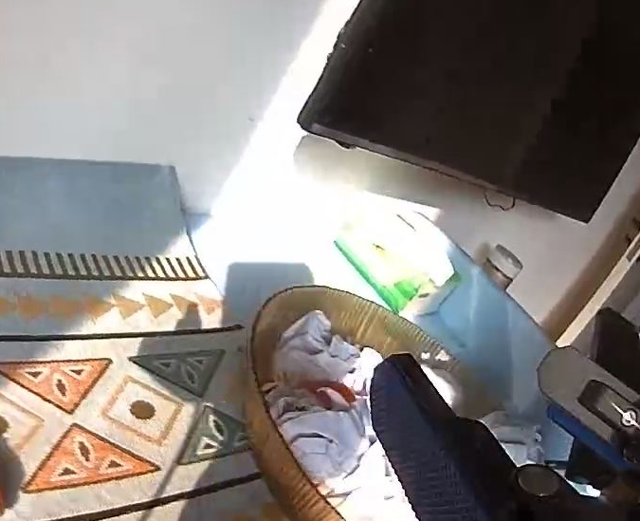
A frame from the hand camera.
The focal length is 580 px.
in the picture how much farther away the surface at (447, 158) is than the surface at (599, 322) 112 mm
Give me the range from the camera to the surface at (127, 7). 397 mm
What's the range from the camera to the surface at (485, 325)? 694 mm
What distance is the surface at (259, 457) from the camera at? 312 mm
